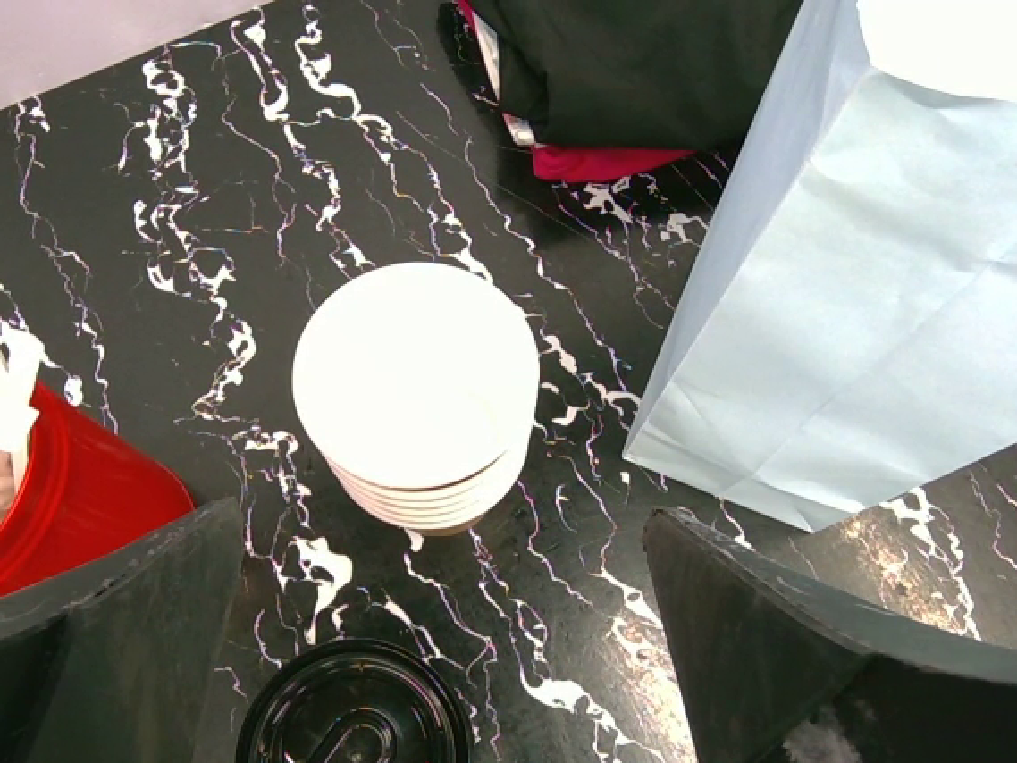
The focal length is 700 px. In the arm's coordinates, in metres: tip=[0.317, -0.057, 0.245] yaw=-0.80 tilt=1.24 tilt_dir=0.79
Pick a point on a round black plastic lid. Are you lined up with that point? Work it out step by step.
Round black plastic lid: pixel (353, 758)
Going straight down, the gripper lands at: (473, 634)
Gap right in the image ≈ -0.047 m
Gap up in the image ≈ -0.057 m
Image right, in the arm's axes = (cos(yaw), sin(yaw)) = (cos(-0.80), sin(-0.80)) = (0.697, -0.717)
Image up, in the arm's axes = (-sin(yaw), cos(yaw)) = (0.717, 0.697)
Move = gap right · image right + gap up · image up = -0.047 · (0.697, -0.717) + (-0.057) · (0.717, 0.697) = (-0.074, -0.006) m
New position = tip + move = (0.317, -0.057) + (-0.074, -0.006) = (0.243, -0.063) m
Length of the move = √((-0.074)² + (-0.006)²) = 0.074 m
Lined up (within 0.02 m)? 0.074 ≥ 0.02, so no
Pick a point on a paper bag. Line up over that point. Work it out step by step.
Paper bag: pixel (840, 365)
Going straight down, the gripper lands at: (473, 634)
Gap right in the image ≈ 0.130 m
Gap up in the image ≈ 0.075 m
Image right, in the arm's axes = (cos(yaw), sin(yaw)) = (cos(-0.80), sin(-0.80)) = (0.697, -0.717)
Image up, in the arm's axes = (-sin(yaw), cos(yaw)) = (0.717, 0.697)
Move = gap right · image right + gap up · image up = 0.130 · (0.697, -0.717) + 0.075 · (0.717, 0.697) = (0.144, -0.041) m
New position = tip + move = (0.317, -0.057) + (0.144, -0.041) = (0.461, -0.098) m
Length of the move = √(0.144² + (-0.041)²) = 0.150 m
Lined up before the move (within 0.02 m)? 0.150 ≥ 0.02, so no
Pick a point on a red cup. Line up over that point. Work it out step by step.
Red cup: pixel (90, 495)
Going straight down, the gripper lands at: (473, 634)
Gap right in the image ≈ -0.153 m
Gap up in the image ≈ 0.041 m
Image right, in the arm's axes = (cos(yaw), sin(yaw)) = (cos(-0.80), sin(-0.80)) = (0.697, -0.717)
Image up, in the arm's axes = (-sin(yaw), cos(yaw)) = (0.717, 0.697)
Move = gap right · image right + gap up · image up = -0.153 · (0.697, -0.717) + 0.041 · (0.717, 0.697) = (-0.077, 0.138) m
New position = tip + move = (0.317, -0.057) + (-0.077, 0.138) = (0.240, 0.081) m
Length of the move = √((-0.077)² + 0.138²) = 0.158 m
Lined up before the move (within 0.02 m)? 0.158 ≥ 0.02, so no
